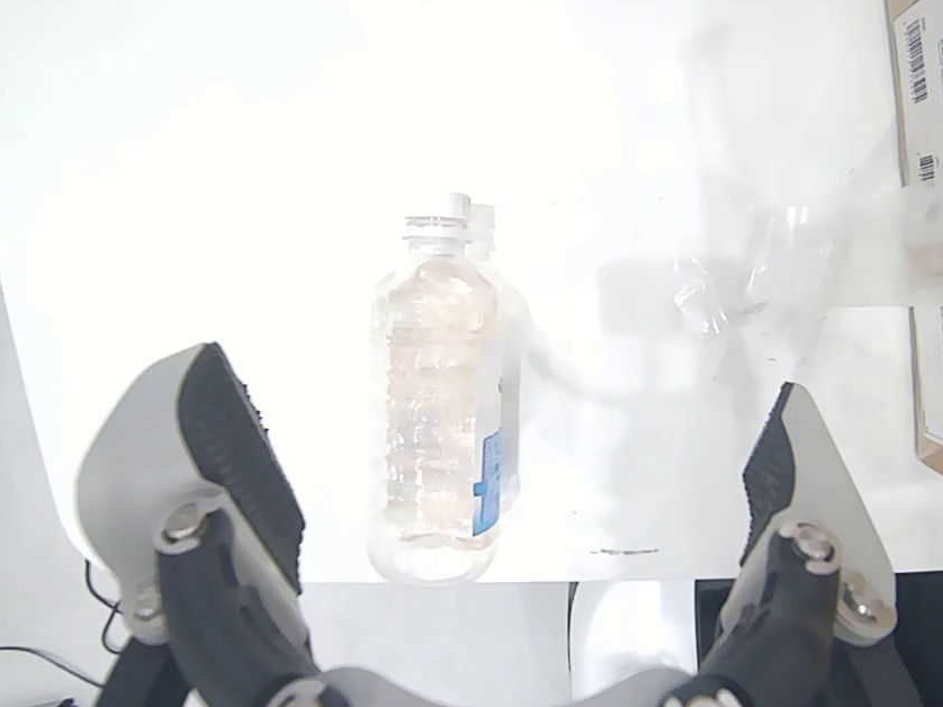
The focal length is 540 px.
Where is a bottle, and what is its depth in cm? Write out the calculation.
Pixel: (432, 313)
Opposite edges: (434, 583), (438, 201)
Apparent span = √((438 − 434)² + (583 − 201)²) = 382 px
Real span ≈ 17.2 cm
Distance = focal length × real span / apparent span = 540 × 17.2 / 382 = 24.3 cm
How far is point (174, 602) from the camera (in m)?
0.074
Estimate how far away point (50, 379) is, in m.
0.325
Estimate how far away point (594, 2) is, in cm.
25.0
